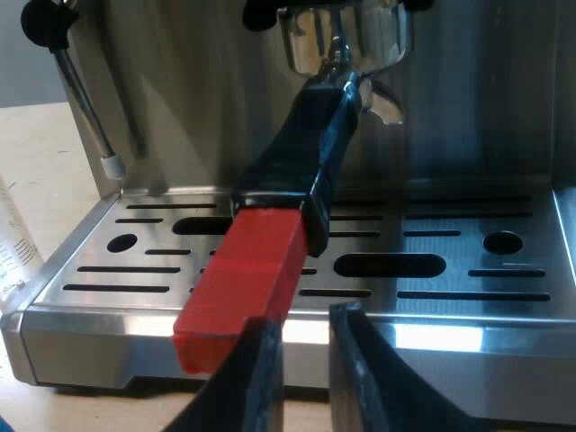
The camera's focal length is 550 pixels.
The real-world distance between the metal holder near 346,41 and the steam wand near 85,99 is approximately 0.184 m.
The real-world distance between pixel 401,288 and pixel 212,292 is approximately 0.152 m.
The real-world distance between pixel 79,166 and pixel 522,296 is approximately 0.473 m.
The real-world distance between pixel 544,382 and pixel 101,116 is approximately 0.299 m.
The metal holder near 346,41 lies at roughly 0.236 m from the camera.
The camera sees the steam wand near 85,99 at a depth of 0.341 m.
The depth at pixel 101,116 is 0.362 m.
